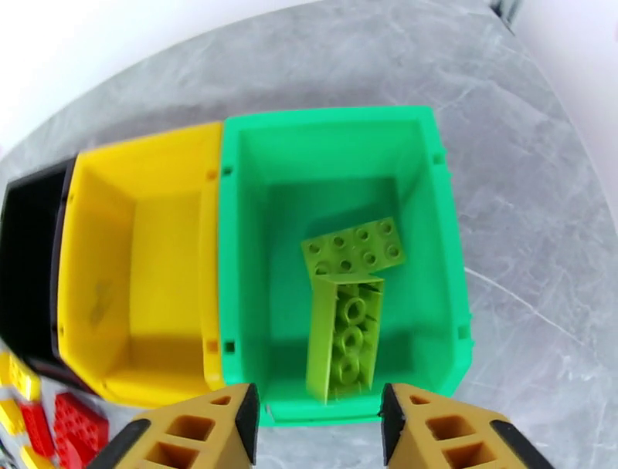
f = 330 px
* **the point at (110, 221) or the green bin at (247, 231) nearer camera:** the green bin at (247, 231)
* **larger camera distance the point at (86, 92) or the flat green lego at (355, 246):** the point at (86, 92)
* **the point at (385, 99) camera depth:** 25.7 centimeters
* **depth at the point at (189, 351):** 21.8 centimeters
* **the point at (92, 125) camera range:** 28.1 centimeters
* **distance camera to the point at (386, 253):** 20.7 centimeters
